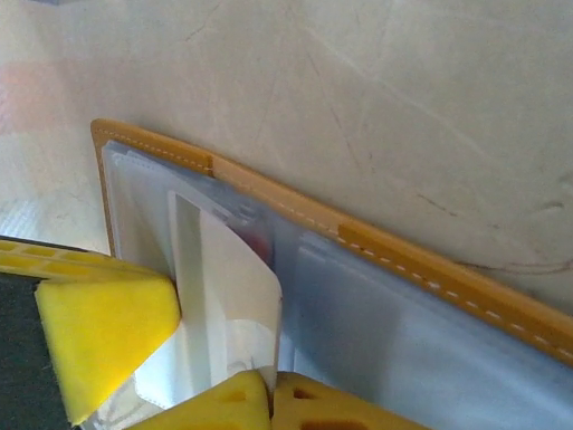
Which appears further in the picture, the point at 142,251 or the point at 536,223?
the point at 142,251

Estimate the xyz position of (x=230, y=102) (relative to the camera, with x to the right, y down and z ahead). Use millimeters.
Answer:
(-13, -25, 99)

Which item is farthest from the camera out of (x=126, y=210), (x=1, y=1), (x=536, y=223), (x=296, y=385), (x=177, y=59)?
(x=1, y=1)

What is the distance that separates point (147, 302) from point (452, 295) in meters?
0.080

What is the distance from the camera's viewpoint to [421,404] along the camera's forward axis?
7.3 cm

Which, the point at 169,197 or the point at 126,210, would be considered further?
the point at 126,210

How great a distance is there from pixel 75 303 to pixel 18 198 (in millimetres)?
274

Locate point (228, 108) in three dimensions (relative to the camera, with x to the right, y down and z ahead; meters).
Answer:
(-0.013, -0.024, 0.100)

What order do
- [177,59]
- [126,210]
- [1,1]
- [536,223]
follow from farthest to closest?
[1,1]
[126,210]
[177,59]
[536,223]

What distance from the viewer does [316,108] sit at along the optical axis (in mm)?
81

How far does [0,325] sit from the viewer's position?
0.091m

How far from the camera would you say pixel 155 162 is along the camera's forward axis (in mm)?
117

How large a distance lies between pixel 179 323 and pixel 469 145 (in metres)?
0.095

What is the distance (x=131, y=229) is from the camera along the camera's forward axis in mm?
136

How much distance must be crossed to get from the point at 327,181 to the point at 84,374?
2.88 inches

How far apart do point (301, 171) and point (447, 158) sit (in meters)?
0.031

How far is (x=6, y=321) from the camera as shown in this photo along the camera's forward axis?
0.092 meters

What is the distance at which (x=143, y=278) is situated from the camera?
0.116 metres

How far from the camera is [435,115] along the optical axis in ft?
0.212

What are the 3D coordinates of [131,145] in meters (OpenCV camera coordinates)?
(-0.048, -0.021, 0.133)

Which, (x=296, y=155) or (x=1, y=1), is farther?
(x=1, y=1)

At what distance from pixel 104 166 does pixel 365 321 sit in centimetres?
10.9

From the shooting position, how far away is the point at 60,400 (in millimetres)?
98
